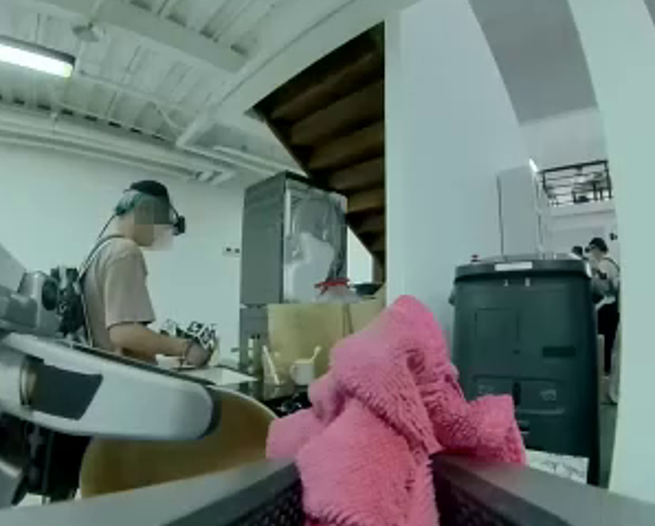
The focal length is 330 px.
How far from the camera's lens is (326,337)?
1.302m

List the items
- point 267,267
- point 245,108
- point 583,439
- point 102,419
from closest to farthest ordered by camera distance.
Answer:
point 102,419 < point 583,439 < point 267,267 < point 245,108

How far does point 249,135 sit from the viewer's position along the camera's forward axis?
312.8cm

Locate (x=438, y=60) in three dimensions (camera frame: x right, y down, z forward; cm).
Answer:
(63.7, -124.6, 176.8)

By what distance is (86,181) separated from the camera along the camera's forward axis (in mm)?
2915

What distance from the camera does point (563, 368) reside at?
2.980ft

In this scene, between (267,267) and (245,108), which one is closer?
(267,267)

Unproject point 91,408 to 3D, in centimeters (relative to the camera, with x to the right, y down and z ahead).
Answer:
(-9.3, 5.4, 10.9)

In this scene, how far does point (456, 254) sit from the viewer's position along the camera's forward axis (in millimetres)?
1647

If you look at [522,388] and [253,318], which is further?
[253,318]

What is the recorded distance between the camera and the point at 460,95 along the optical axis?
196.5cm

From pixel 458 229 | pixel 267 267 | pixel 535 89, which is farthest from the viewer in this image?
pixel 535 89

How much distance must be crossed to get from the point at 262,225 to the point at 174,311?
174.6 cm

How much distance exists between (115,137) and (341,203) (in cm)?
235.1

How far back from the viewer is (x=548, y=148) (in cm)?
481.1

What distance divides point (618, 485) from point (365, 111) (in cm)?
247.1

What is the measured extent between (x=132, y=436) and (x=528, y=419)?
124.2 cm

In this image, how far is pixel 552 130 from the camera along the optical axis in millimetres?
4720

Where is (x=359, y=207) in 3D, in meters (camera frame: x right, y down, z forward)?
(0.289, -0.513, 3.025)

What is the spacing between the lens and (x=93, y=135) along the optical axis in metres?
2.733

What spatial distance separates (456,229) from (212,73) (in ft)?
6.661

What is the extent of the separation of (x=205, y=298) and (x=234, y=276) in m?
0.417

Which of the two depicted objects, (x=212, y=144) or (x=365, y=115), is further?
(x=212, y=144)
